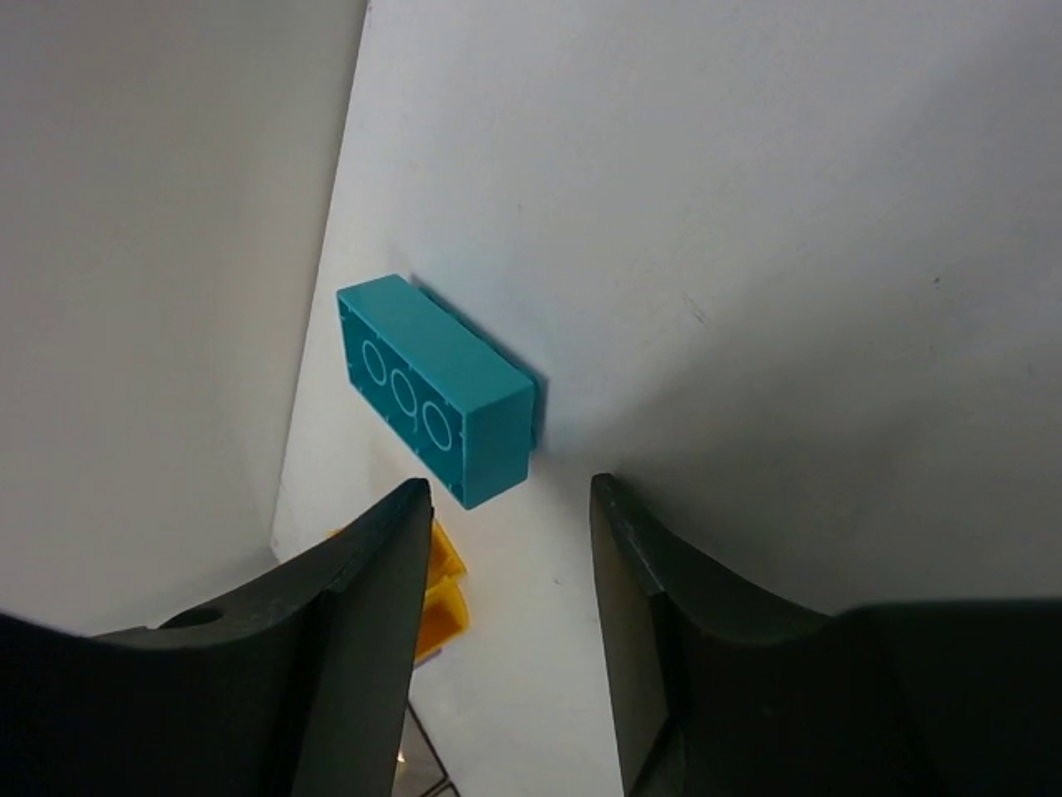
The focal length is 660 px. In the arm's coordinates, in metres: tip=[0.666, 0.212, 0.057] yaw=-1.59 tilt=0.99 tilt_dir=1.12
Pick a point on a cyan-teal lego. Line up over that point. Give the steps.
Cyan-teal lego: pixel (452, 397)
Where the gripper would land: (574, 460)
Error right in the image ≈ -0.013 m
Error up in the image ≈ 0.020 m
Image right, in the arm's axes = (cos(yaw), sin(yaw)) = (cos(-1.59), sin(-1.59)) = (-0.019, -1.000)
Image up, in the arm's axes = (-sin(yaw), cos(yaw)) = (1.000, -0.019)
Move = error right · image right + error up · image up = -0.013 · (-0.019, -1.000) + 0.020 · (1.000, -0.019) = (0.020, 0.013) m
Target = tip + move = (0.666, 0.212) + (0.020, 0.013) = (0.686, 0.225) m
Distance to move = √(0.020² + 0.013²) = 0.024 m
Lined up before moving (within 0.02 m)? 0.024 ≥ 0.02, so no
